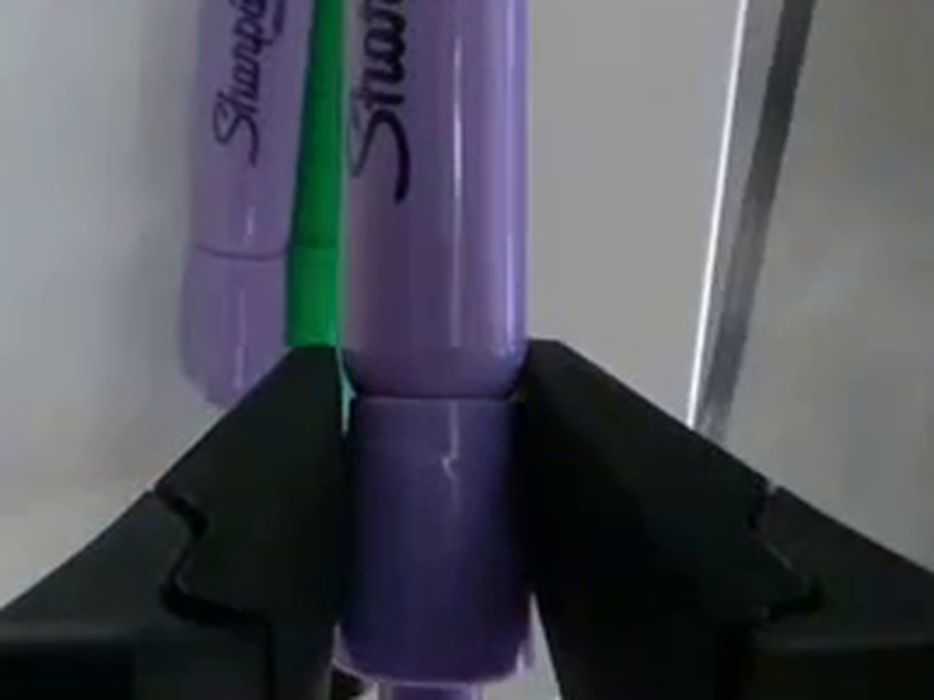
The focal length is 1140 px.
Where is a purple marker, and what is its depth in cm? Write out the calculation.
Pixel: (435, 36)
Edge pixels: (348, 148), (522, 148)
Apparent span = 522 - 348 = 174 px
Actual span ≈ 1.5 cm
Depth = focal length · actual span / apparent span = 1140 · 1.5 / 174 = 9.8 cm
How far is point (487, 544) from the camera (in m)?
0.093
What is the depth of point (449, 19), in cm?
9.7
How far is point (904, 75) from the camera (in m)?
1.704
